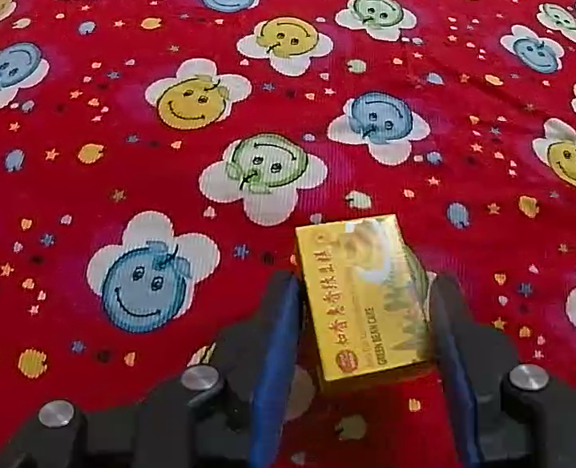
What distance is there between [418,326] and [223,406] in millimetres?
52

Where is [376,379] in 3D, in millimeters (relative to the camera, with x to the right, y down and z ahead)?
(20, 35, 111)

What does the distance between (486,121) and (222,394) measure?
0.540 feet

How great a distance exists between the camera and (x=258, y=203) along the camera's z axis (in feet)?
0.529

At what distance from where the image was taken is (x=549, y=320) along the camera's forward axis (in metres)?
0.151

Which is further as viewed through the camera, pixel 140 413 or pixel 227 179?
pixel 227 179

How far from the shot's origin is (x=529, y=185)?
6.96 inches

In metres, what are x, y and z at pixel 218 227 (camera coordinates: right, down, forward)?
(-0.022, -0.002, 0.157)

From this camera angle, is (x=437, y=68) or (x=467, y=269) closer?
(x=467, y=269)

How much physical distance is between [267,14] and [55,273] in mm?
149

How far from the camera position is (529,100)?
202 mm

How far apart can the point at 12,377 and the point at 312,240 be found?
0.100 m

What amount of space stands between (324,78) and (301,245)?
0.100 m

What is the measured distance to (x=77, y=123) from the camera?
171 millimetres

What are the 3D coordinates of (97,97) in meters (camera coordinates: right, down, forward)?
(-0.076, -0.050, 0.178)

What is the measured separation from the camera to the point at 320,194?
16.4 cm

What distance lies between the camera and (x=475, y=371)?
84mm

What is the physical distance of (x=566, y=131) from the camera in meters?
0.196

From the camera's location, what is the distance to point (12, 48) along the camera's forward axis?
7.30 inches

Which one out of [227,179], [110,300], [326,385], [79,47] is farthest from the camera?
[79,47]

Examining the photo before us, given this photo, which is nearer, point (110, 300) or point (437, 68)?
point (110, 300)

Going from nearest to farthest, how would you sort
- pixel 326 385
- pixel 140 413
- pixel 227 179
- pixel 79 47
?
pixel 140 413 < pixel 326 385 < pixel 227 179 < pixel 79 47

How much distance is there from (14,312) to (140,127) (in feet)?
0.263
